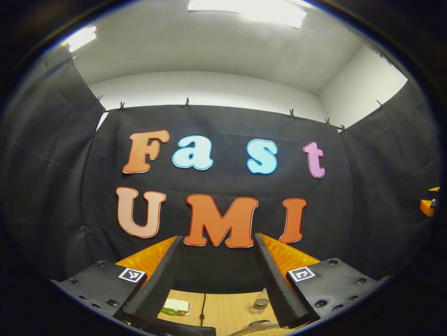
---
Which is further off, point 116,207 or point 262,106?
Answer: point 262,106
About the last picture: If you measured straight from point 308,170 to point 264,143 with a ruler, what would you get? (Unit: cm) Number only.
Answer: 32.5
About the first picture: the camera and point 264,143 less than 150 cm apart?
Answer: yes
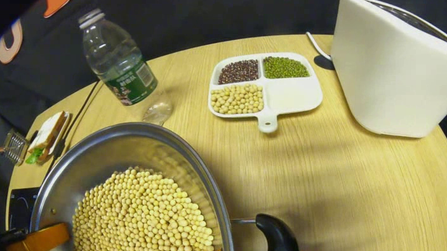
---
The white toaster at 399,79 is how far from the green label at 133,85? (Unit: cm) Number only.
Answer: 27.2
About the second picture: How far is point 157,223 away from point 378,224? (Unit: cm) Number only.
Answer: 21.7
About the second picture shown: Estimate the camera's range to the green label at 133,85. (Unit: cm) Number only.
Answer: 22.3
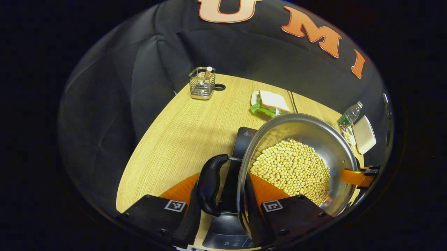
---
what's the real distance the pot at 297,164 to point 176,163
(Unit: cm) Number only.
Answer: 27.2
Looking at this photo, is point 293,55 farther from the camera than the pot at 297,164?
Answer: yes
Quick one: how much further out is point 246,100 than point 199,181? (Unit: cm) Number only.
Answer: 30.3
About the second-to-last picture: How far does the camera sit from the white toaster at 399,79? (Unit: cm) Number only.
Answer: 12.6
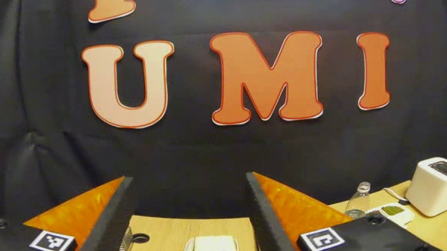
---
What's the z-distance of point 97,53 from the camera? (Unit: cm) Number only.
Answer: 66.1
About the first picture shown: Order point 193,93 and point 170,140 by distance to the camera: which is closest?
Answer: point 170,140
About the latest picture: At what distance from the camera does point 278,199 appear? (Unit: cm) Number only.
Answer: 12.4
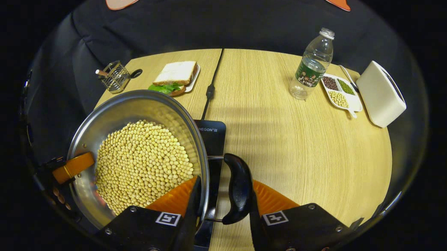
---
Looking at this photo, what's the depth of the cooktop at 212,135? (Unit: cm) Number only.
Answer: 20.8
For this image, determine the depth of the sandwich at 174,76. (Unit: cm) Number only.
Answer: 29.7
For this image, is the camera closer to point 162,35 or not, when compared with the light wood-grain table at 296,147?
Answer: no
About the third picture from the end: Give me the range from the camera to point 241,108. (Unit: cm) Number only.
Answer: 38.4
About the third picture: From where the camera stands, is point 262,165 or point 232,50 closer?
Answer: point 262,165
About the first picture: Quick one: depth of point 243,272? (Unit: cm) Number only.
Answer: 59.1
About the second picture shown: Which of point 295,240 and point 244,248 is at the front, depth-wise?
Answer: point 295,240
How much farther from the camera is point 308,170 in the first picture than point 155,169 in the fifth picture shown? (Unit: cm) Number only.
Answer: 60.7
